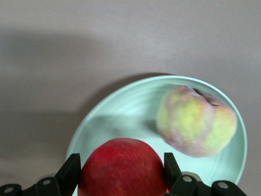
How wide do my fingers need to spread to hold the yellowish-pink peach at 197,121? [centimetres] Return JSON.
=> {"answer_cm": 7.1}
